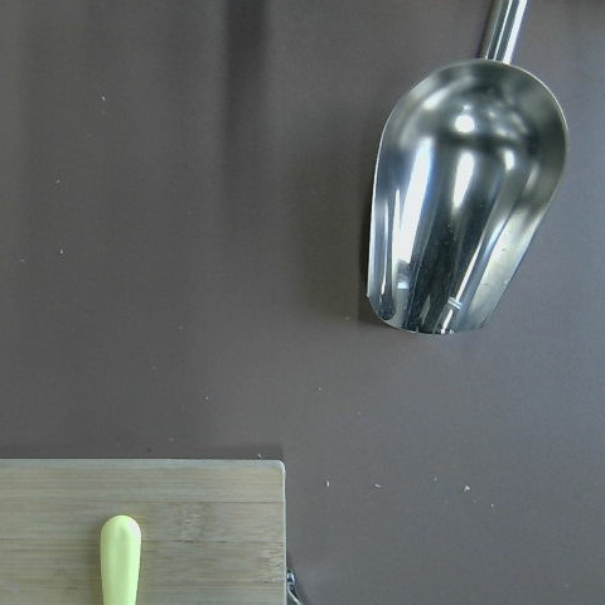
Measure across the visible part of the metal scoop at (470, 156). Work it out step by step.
Actual size: about 14.9 cm
Endpoints: (398, 326), (510, 64)
Size in pixels = sqrt((510 - 398)^2 + (326 - 64)^2) = 285 px
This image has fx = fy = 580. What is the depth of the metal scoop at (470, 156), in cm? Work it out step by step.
Depth = focal length * actual size / size in pixels = 580 * 14.9 / 285 = 30.3 cm
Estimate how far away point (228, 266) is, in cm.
34.7
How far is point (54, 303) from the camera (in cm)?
35.0
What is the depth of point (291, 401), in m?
0.344
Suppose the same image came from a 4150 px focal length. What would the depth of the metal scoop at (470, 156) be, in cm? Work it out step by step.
Depth = focal length * actual size / size in pixels = 4150 * 14.9 / 285 = 217.0 cm
